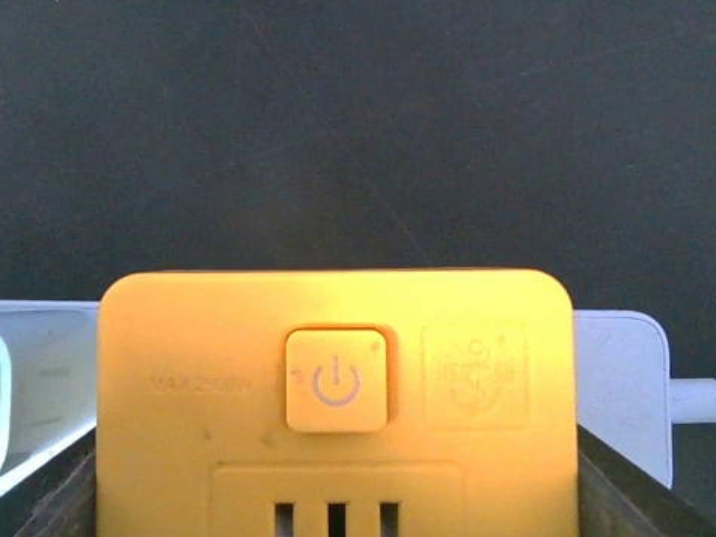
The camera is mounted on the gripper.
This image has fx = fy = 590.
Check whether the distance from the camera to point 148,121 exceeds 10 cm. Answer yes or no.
yes
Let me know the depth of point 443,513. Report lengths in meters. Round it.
0.07 m
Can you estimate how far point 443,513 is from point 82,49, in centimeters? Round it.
16 cm
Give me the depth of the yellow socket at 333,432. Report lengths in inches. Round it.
3 in
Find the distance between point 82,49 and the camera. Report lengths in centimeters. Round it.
16 cm
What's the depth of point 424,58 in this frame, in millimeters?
166 mm
